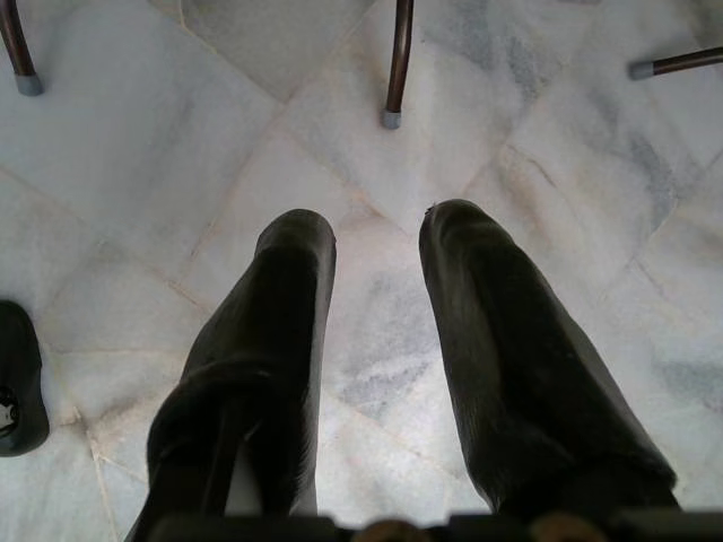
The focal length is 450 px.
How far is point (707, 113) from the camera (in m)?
0.735
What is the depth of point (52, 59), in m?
0.589
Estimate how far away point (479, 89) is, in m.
0.670
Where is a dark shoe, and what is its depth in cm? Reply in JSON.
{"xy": [24, 418], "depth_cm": 56.7}
